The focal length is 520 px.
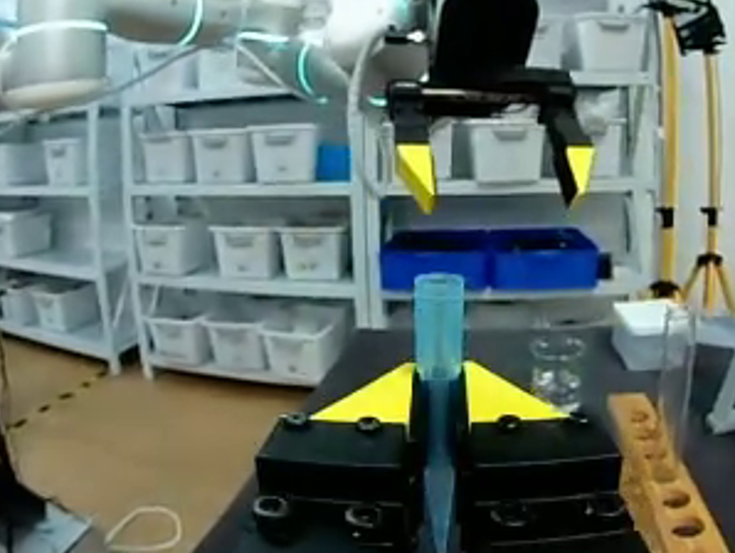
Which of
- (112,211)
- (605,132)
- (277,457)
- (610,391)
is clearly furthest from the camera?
(112,211)

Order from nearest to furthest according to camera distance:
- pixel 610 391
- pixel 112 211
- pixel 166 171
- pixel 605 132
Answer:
pixel 610 391
pixel 605 132
pixel 166 171
pixel 112 211

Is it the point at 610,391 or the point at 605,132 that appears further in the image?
the point at 605,132

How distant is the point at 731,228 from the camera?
85.49 inches

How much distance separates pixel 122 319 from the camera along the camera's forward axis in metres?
2.698

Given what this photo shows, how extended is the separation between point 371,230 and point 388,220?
422mm

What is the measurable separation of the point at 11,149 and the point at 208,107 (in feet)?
4.236

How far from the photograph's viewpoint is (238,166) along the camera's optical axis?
2.164 meters

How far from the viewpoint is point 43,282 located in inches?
111.97

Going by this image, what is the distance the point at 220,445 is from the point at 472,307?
1.236 metres

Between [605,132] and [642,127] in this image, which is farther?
[642,127]

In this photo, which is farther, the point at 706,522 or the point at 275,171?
the point at 275,171

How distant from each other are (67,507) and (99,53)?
1.529 metres

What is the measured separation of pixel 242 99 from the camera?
248.7 cm

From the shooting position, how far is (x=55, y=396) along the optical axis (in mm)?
2197

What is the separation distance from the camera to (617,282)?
1.939 m

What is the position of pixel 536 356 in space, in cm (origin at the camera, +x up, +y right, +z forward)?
(-9.4, 18.5, 56.0)

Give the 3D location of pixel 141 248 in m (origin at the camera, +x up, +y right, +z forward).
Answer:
(0.097, -1.083, 2.333)

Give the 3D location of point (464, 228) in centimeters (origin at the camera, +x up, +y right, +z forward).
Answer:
(23.5, 47.9, 253.3)

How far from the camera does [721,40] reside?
61.86 inches

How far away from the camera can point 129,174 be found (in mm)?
2283

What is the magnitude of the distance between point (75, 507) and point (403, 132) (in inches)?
68.60

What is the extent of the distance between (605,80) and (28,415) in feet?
9.382
